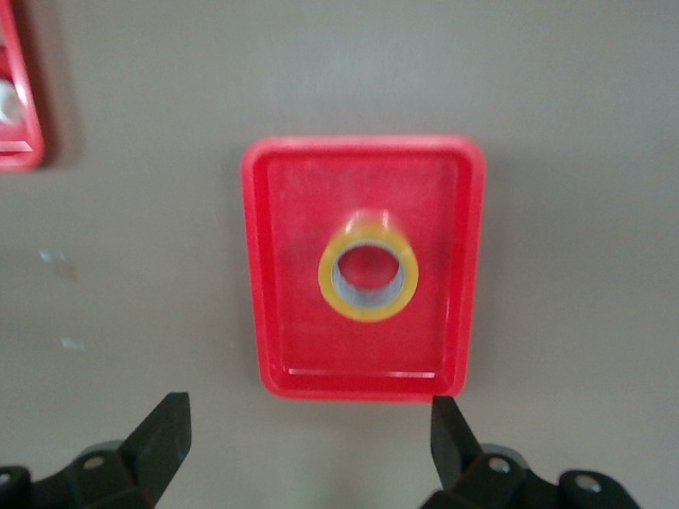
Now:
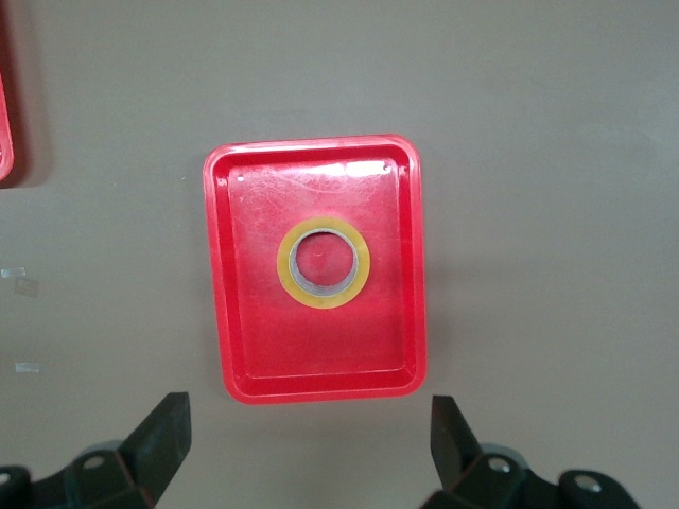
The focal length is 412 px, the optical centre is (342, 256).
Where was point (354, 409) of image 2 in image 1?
[388, 407]
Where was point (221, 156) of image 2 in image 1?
[260, 152]
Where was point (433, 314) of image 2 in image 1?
[478, 325]
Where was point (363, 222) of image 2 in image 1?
[413, 226]
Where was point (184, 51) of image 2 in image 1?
[220, 22]
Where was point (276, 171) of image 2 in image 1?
[321, 168]
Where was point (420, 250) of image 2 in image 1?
[474, 265]
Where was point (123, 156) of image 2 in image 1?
[156, 143]
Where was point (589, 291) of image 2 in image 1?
[654, 314]
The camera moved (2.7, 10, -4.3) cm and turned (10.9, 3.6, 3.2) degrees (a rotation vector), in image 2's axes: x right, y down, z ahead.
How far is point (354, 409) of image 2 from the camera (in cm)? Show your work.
Same point in image 1: (388, 407)
Lens distortion: small
Corrected for the turn = (388, 407) rotated by (-10.9, -3.6, -3.2) degrees = (376, 500)
Disparity in y = 500 - 409 = 91 px
Pixels from centre = 500 - 256 = 244 px
Depth = (focal length * move down - pixels from centre * move ahead) / disparity = (412 * 10 - 244 * (-4.3)) / 91 = (4120 - (-1049.2)) / 91 = 5169.2 / 91 = 56.8 cm
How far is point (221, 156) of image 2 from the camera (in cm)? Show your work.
Same point in image 1: (260, 152)
Lens distortion: small
Corrected for the turn = (260, 152) rotated by (-10.9, -3.6, -3.2) degrees = (232, 237)
Disparity in y = 237 - 156 = 81 px
Pixels from centre = 237 - 256 = -19 px
Depth = (focal length * move down - pixels from centre * move ahead) / disparity = (412 * 10 - (-19) * (-4.3)) / 81 = (4120 - 81.7) / 81 = 4038.3 / 81 = 49.9 cm
